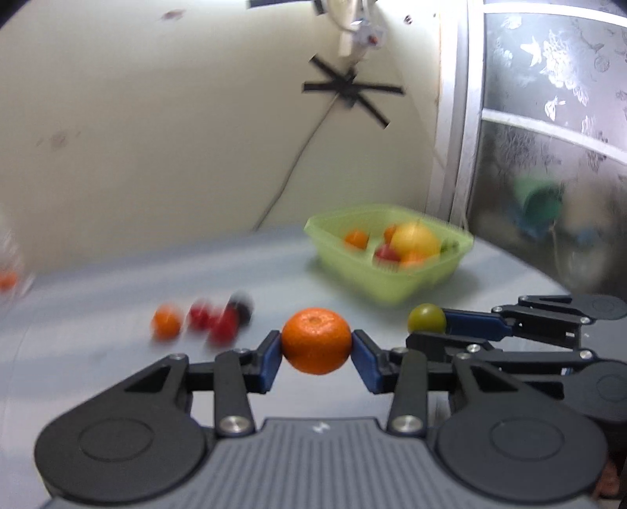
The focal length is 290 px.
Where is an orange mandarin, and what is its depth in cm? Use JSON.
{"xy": [316, 336], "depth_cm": 13.6}
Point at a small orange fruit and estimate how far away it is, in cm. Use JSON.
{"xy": [167, 321], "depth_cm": 23.8}
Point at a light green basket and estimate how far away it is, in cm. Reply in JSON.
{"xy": [392, 292], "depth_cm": 28.8}
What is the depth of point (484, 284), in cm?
33.8
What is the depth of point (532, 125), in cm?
41.1
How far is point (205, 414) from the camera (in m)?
0.180
